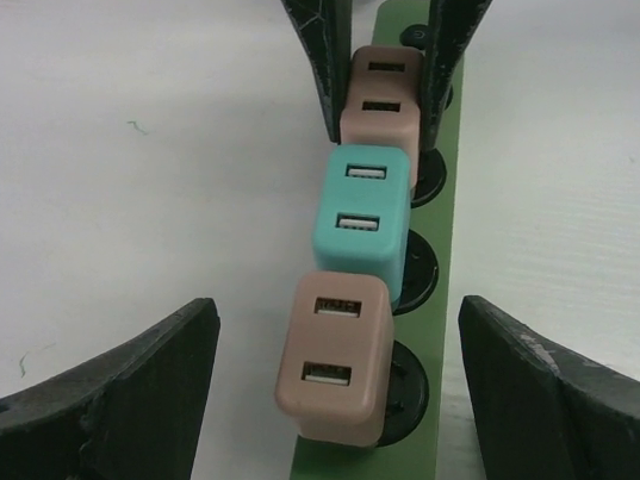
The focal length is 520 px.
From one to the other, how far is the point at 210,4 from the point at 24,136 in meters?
0.140

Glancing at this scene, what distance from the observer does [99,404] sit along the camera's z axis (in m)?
0.079

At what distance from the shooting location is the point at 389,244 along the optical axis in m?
0.142

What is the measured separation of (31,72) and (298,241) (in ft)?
0.732

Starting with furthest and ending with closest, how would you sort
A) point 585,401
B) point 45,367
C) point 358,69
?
1. point 45,367
2. point 358,69
3. point 585,401

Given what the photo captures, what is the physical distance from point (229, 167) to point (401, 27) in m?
0.110

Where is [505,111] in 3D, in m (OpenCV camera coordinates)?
(0.094, -0.065, 0.255)

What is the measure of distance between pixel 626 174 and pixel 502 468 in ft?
0.573

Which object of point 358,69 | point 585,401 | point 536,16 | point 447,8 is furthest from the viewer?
point 536,16

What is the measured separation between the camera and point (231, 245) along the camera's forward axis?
0.798 feet

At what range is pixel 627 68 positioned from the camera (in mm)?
256

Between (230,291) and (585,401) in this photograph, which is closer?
(585,401)

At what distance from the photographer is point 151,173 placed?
0.274 m

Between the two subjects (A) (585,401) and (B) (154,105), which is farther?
(B) (154,105)

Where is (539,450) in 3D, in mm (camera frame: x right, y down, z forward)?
(38, 36, 86)

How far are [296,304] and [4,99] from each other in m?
0.283

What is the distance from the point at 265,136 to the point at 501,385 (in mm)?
198

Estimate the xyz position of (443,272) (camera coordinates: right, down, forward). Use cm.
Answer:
(4.6, 1.2, 18.8)

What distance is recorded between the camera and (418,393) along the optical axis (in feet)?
0.535

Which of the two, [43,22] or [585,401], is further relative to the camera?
[43,22]

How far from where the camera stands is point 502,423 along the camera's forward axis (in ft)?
0.348

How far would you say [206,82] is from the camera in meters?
0.301

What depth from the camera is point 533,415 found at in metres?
0.089
